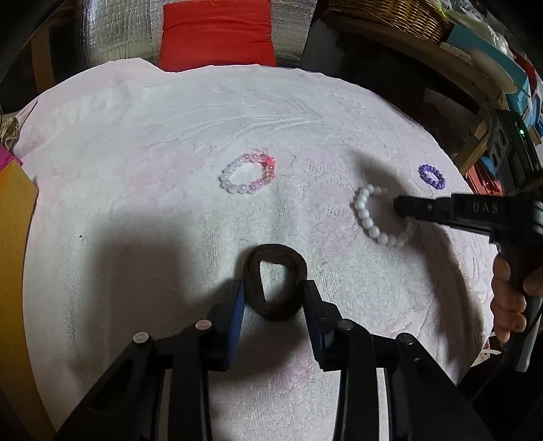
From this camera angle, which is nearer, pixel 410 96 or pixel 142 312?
pixel 142 312

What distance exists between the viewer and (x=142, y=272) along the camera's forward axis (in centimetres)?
12.1

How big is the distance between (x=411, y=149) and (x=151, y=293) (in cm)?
41.7

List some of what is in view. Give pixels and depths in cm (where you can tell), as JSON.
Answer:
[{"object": "pale pink towel", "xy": [135, 169], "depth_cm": 16.4}, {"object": "dark brown hair tie", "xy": [274, 281]}, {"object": "wicker basket", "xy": [389, 17]}, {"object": "red cushion", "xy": [218, 34]}]

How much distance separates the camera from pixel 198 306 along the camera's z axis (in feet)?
0.38

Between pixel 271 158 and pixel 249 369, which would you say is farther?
pixel 271 158

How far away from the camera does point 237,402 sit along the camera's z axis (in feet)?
0.30

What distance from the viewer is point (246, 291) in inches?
4.82

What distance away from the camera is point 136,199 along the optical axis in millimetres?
148

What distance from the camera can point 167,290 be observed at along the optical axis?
11.8 cm

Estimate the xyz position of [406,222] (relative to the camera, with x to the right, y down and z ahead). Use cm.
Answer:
(13.9, -1.0, 18.2)

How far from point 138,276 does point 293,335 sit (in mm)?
109

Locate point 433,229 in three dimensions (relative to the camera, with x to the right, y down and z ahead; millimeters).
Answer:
(190, -4, 190)

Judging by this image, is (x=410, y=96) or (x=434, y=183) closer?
(x=434, y=183)

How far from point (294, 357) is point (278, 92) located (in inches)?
14.65

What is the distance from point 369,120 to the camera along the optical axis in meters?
0.31

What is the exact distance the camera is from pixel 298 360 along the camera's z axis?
108 mm

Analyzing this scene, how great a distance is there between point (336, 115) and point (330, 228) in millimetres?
230
